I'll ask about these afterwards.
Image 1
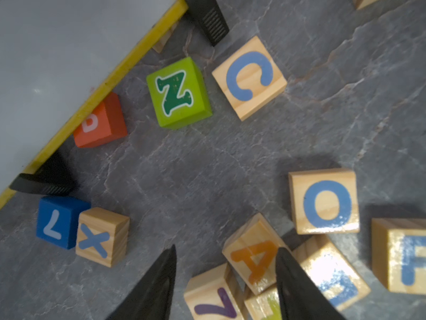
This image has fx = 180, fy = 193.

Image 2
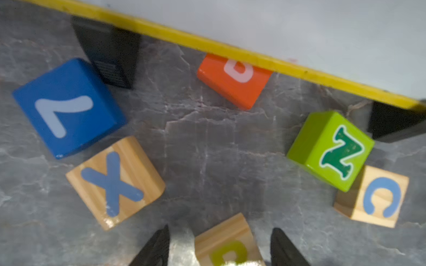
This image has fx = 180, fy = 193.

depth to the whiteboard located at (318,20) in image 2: 62 mm
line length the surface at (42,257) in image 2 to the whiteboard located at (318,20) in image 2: 157 mm
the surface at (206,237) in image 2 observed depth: 95 mm
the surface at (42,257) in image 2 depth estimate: 90 mm
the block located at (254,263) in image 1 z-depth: 100 mm
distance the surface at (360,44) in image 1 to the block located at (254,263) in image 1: 126 mm
